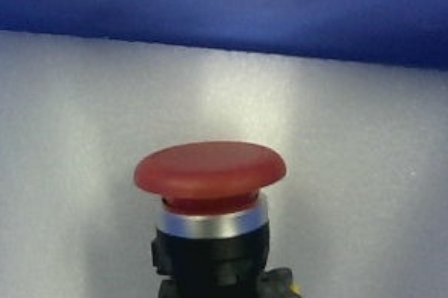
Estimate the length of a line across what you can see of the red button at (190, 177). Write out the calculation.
Actual size ~ 3.7 cm
Opposite edges: (135, 177), (280, 177)
Size in pixels = 280 - 135 = 145 px
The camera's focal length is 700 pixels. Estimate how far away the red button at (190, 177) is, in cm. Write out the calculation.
Distance from the camera = focal length * actual size / size in pixels = 700 * 3.7 / 145 = 17.9 cm
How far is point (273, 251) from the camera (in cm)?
20.7
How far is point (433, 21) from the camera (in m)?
0.177
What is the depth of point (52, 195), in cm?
20.6
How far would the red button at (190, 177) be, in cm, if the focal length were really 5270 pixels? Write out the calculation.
Distance from the camera = focal length * actual size / size in pixels = 5270 * 3.7 / 145 = 134.5 cm
